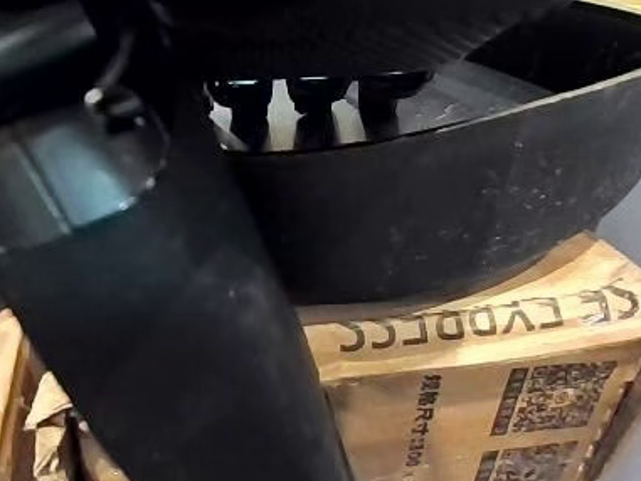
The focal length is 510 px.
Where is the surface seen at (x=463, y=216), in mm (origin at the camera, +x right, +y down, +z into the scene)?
(25, -4, 91)

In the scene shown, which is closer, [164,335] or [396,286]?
[164,335]

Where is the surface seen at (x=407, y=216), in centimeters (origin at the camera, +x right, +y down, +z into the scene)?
(1.4, -0.4, 8.7)

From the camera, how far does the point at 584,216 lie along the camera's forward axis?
10.8cm

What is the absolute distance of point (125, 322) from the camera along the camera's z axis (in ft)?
0.20

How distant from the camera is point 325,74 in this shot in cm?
6.7

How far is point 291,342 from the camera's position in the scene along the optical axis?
7.8 centimetres

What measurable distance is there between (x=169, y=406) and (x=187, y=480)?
0.62 inches

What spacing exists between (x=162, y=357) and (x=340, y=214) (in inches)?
1.43

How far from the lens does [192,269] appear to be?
0.06 meters

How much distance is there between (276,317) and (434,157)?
0.04 metres

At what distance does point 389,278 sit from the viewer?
9.4 cm

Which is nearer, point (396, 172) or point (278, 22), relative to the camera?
point (278, 22)

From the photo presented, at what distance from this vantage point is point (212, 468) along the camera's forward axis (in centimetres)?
7.6

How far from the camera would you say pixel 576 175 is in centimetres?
10.0

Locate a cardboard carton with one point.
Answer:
[483,385]

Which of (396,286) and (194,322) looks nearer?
(194,322)

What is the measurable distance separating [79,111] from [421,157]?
0.169 ft
